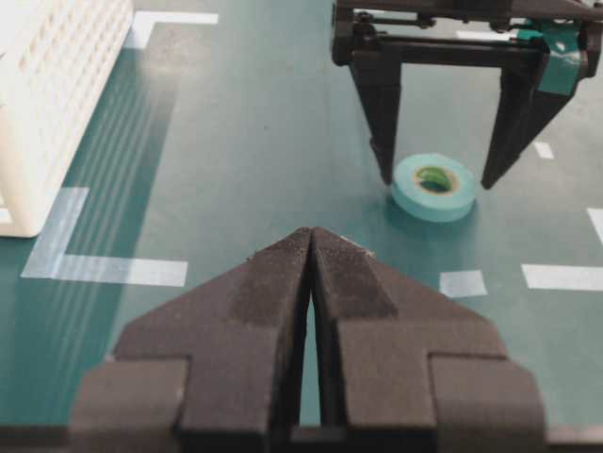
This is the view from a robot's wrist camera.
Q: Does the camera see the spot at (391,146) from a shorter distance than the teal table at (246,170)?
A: Yes.
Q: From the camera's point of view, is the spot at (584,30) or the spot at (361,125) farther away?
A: The spot at (361,125).
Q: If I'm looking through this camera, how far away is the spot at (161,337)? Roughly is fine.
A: Approx. 8 centimetres.
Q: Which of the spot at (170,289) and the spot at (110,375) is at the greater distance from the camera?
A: The spot at (170,289).
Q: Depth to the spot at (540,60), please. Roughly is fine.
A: Approx. 31 centimetres.
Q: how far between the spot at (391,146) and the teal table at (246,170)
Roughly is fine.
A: Approx. 10 centimetres.
